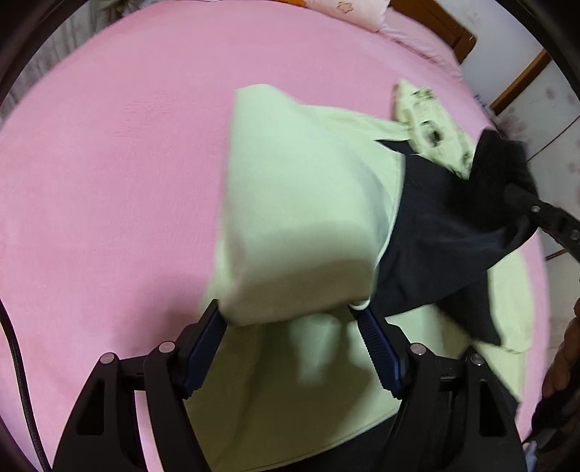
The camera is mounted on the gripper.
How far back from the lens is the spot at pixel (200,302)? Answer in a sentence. Measured from the camera, the spot at pixel (200,302) is 0.138 metres away.
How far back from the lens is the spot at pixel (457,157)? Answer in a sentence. Measured from the camera, the spot at pixel (457,157) is 0.262 metres away.
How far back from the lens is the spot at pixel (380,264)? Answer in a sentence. Measured from the camera, the spot at pixel (380,264) is 0.177 metres away.
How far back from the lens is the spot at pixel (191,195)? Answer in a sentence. Measured from the camera, the spot at pixel (191,195) is 0.161 metres away.
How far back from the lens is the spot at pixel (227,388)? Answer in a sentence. Measured from the camera, the spot at pixel (227,388) is 0.119 metres away.
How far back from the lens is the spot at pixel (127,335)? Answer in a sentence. Measured from the camera, the spot at pixel (127,335) is 0.115 metres away.
